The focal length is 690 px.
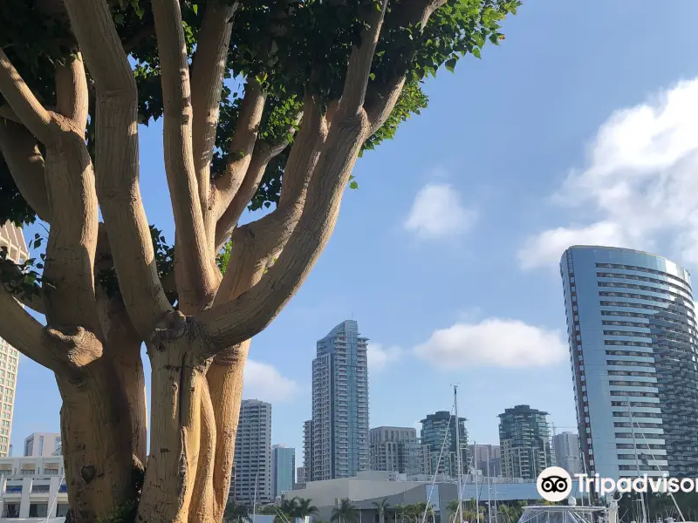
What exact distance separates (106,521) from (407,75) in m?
5.68

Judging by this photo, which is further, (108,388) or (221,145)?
(221,145)

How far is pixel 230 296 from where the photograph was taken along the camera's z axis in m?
7.04

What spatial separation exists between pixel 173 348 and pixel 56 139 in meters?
2.40

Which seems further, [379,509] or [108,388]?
[379,509]

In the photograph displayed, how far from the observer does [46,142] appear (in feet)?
21.8

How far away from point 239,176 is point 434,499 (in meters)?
72.3

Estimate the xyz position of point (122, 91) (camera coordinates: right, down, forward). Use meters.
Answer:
(-1.88, -1.41, 5.71)

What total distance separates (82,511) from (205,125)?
396 centimetres

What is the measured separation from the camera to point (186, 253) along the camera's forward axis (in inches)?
261

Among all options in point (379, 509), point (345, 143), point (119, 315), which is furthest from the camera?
point (379, 509)

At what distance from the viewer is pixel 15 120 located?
6954mm

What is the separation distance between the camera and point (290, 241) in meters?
5.85

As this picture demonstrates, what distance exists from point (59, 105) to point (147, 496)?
4015 millimetres

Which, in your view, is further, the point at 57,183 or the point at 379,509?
the point at 379,509

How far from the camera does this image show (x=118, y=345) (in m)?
7.50

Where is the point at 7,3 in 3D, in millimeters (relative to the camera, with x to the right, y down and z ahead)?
(-3220, -2438, 6491)

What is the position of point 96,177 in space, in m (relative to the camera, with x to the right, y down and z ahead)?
(-2.17, -0.72, 5.92)

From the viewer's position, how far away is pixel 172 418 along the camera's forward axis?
5.89m

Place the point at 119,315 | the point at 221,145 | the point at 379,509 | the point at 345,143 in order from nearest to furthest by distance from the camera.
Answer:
1. the point at 345,143
2. the point at 119,315
3. the point at 221,145
4. the point at 379,509

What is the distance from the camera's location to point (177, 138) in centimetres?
627

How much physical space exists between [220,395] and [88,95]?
3.89 metres

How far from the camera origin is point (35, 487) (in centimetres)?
6354
